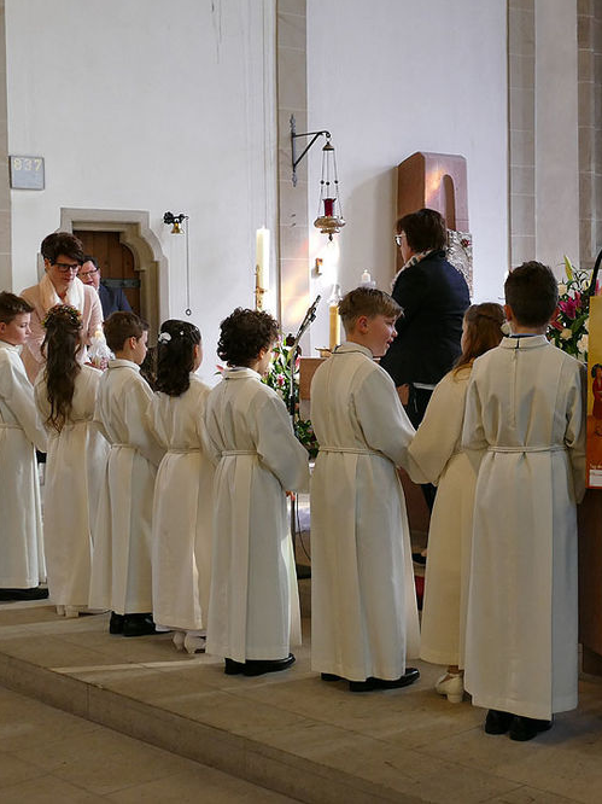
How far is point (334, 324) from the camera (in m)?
9.305
